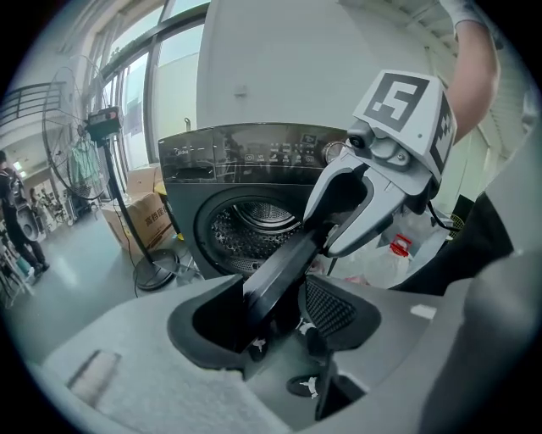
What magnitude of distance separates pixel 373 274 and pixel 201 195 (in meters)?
0.864

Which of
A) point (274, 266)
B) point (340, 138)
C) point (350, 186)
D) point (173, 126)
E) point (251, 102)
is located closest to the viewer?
point (274, 266)

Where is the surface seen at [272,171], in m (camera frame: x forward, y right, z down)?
(0.282, 0.000, -0.099)

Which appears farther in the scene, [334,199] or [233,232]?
[233,232]

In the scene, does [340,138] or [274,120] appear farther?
[274,120]

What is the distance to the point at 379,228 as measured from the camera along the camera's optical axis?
92 mm

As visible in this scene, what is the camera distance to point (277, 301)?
0.085m

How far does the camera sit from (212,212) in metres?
0.373

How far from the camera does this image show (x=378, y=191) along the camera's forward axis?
0.096 m

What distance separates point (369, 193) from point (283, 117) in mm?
976

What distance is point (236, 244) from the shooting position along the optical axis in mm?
532

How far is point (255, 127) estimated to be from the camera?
23.7 cm

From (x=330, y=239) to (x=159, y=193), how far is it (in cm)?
131.8

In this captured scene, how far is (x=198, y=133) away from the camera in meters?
0.248

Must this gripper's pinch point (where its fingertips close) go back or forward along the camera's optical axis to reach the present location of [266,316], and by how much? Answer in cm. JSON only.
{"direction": "back", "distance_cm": 3.3}

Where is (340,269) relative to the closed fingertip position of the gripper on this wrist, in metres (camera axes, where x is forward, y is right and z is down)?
(0.404, 0.303, 0.196)

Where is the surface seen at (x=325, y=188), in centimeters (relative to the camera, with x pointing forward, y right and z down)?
(15.6, 6.9, -3.4)

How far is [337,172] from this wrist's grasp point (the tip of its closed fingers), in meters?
0.132

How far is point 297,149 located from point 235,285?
0.883ft

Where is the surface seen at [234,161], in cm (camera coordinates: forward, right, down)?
(27.6, -8.8, -12.4)

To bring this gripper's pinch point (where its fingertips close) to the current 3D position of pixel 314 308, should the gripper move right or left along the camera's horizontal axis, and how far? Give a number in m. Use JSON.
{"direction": "right", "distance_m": 0.022}

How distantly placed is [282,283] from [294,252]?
29 mm

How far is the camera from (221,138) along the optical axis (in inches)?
9.92

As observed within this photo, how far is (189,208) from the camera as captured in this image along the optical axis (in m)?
0.359

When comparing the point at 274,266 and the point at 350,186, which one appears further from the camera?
the point at 350,186

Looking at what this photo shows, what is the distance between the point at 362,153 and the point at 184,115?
1664 mm

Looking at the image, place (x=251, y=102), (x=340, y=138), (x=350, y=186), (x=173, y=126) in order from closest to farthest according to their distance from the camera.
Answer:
1. (x=350, y=186)
2. (x=340, y=138)
3. (x=251, y=102)
4. (x=173, y=126)
